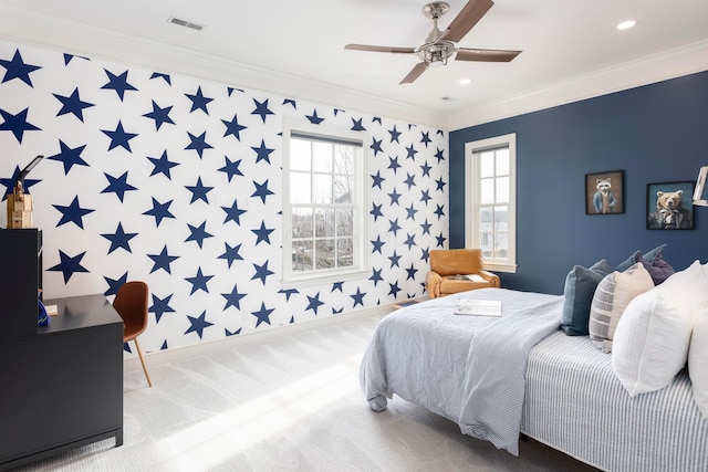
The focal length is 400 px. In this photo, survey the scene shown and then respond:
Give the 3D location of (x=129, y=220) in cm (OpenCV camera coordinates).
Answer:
(-187, -13, 333)

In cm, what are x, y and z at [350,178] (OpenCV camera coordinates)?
(-5, -71, 492)

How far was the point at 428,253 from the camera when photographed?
566 cm

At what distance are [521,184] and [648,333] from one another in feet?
12.1

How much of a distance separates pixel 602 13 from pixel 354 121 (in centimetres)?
262

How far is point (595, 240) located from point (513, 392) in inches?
125

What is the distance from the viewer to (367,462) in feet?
6.69

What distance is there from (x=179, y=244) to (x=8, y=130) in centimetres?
143

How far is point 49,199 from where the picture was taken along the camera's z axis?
2.99 meters

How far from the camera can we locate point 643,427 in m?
1.54

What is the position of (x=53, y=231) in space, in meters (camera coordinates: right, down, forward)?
(-2.26, -0.03, 3.01)

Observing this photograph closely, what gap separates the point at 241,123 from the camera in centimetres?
392

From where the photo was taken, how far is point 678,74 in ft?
12.3

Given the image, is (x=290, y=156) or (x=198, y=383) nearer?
(x=198, y=383)

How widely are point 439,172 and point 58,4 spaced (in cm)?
451

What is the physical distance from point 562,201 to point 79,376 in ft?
15.6

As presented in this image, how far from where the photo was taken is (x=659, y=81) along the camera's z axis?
152 inches

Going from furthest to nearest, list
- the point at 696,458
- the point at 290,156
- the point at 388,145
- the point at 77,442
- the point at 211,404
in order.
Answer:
the point at 388,145 > the point at 290,156 > the point at 211,404 > the point at 77,442 > the point at 696,458

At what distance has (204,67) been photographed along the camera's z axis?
367 centimetres

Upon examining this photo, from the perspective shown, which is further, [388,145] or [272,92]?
[388,145]

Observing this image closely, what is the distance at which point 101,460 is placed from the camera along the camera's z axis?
6.81 ft

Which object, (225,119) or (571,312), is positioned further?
(225,119)

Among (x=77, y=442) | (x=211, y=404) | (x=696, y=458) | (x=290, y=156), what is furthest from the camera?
(x=290, y=156)
